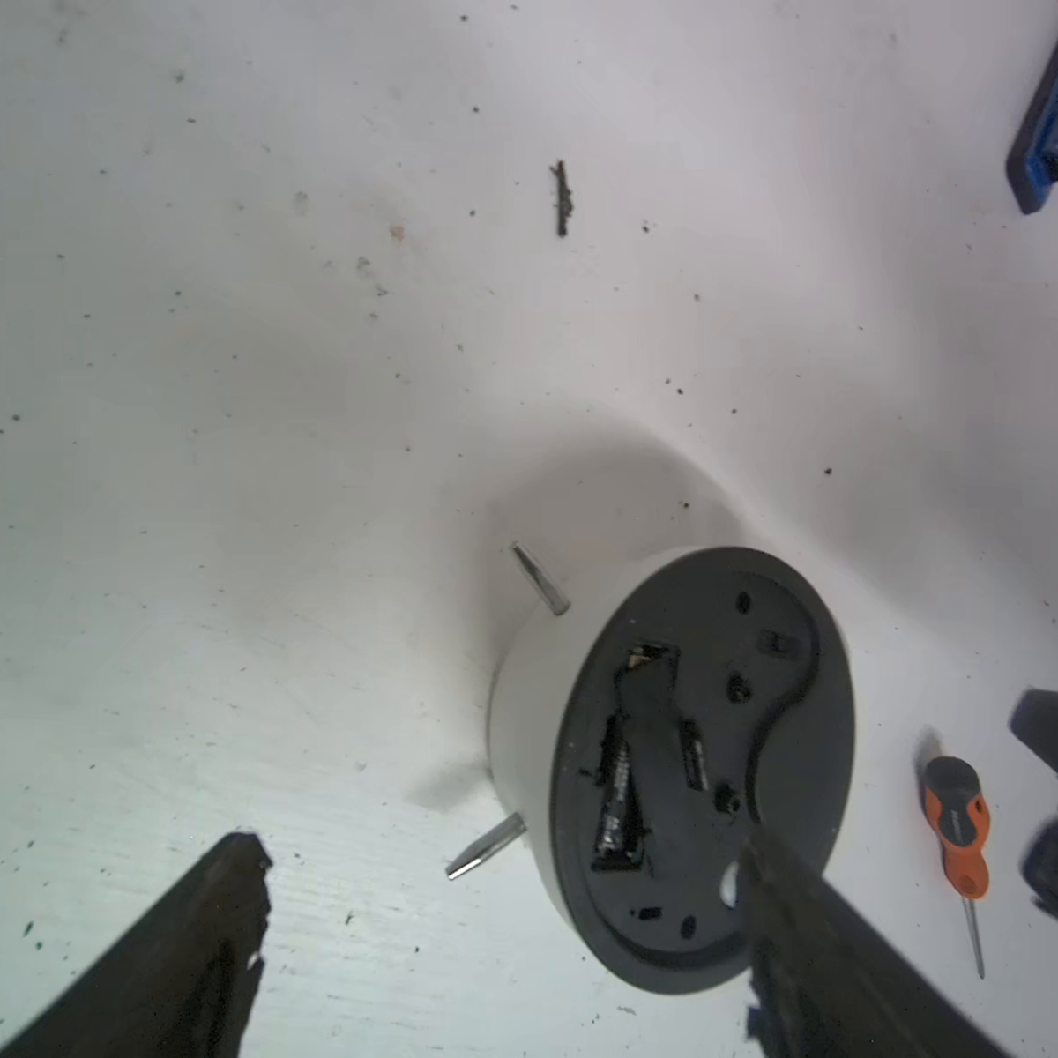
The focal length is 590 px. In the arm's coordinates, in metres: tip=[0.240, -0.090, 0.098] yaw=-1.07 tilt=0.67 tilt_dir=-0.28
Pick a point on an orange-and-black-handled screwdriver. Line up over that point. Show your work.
Orange-and-black-handled screwdriver: at (957, 813)
Spot straight below the gripper: (356, 703)
Gap right in the image ≈ 0.298 m
Gap up in the image ≈ -0.091 m
Image right, in the arm's axes = (cos(yaw), sin(yaw)) = (cos(-1.07), sin(-1.07)) = (0.480, -0.877)
Image up, in the arm's axes = (-sin(yaw), cos(yaw)) = (0.877, 0.480)
Move = gap right × image right + gap up × image up = 0.298 × (0.480, -0.877) + (-0.091) × (0.877, 0.480) = (0.063, -0.305) m
New position = tip + move = (0.240, -0.090) + (0.063, -0.305) = (0.303, -0.395) m
Distance to move = √(0.063² + (-0.305)²) = 0.311 m
Already lined up (within 0.02 m)? 0.311 ≥ 0.02, so no
